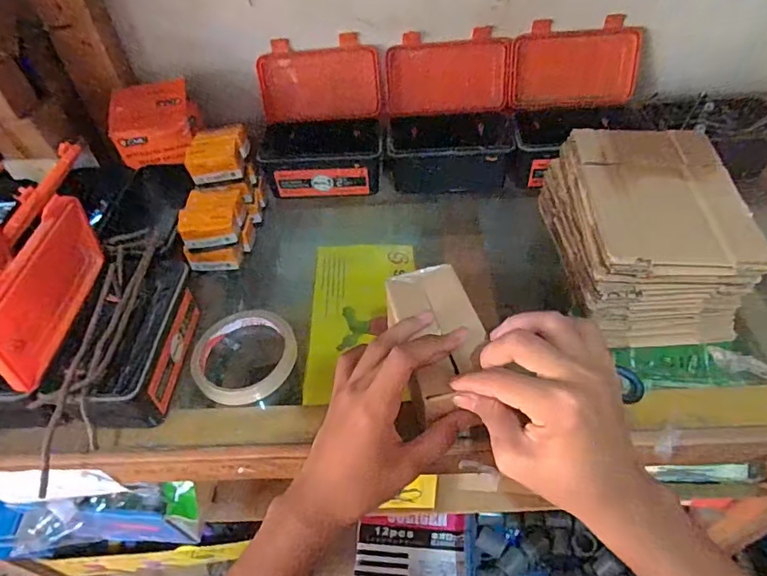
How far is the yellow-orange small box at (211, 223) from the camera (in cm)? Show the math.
Opposite edges: (178, 218), (244, 218)
True size ≈ 6.7 cm
Apparent size = 244 - 178 = 66 px
Focal length ≈ 490 px
Distance from the camera = focal length × true size / apparent size = 490 × 6.7 / 66 = 49.7 cm
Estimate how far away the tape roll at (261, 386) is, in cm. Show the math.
Opposite edges: (191, 357), (297, 357)
True size ≈ 9.7 cm
Apparent size = 297 - 191 = 106 px
Distance from the camera = focal length × true size / apparent size = 490 × 9.7 / 106 = 44.8 cm
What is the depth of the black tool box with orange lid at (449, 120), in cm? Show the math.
Opposite edges: (475, 27), (476, 193)
True size ≈ 19.5 cm
Apparent size = √((476 - 475)² + (193 - 27)²) = 166 px
Distance from the camera = focal length × true size / apparent size = 490 × 19.5 / 166 = 57.6 cm
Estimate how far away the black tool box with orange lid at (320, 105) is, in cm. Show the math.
Opposite edges: (341, 33), (341, 197)
True size ≈ 19.3 cm
Apparent size = 197 - 33 = 164 px
Distance from the camera = focal length × true size / apparent size = 490 × 19.3 / 164 = 57.7 cm
